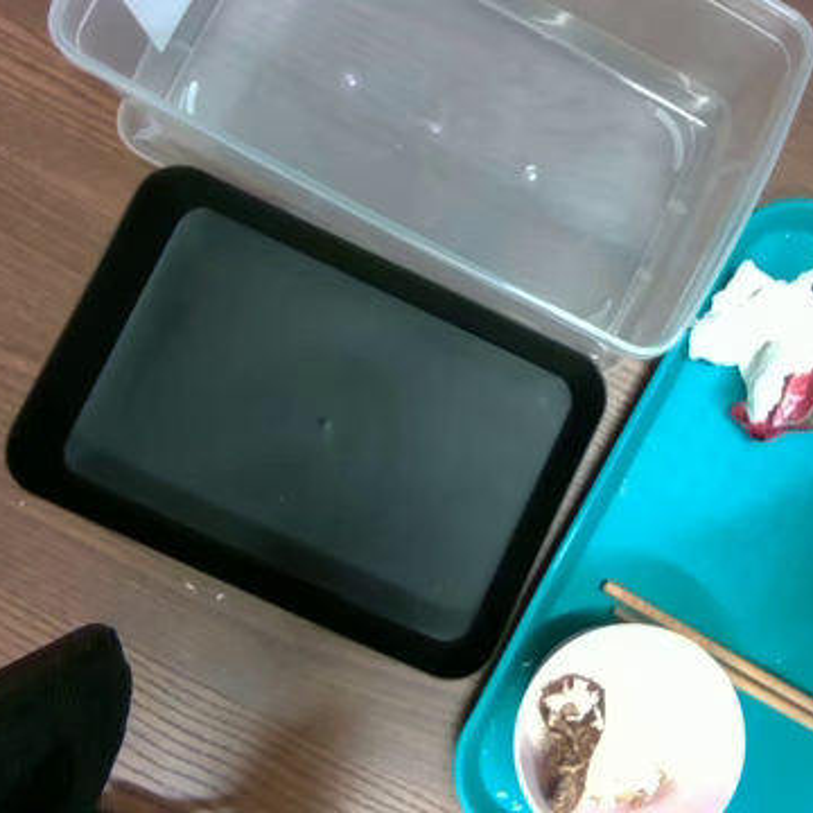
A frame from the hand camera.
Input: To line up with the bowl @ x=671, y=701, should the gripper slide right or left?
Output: right
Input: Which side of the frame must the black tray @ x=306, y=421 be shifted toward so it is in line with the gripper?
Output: right
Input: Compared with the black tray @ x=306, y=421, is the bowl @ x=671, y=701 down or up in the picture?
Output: down
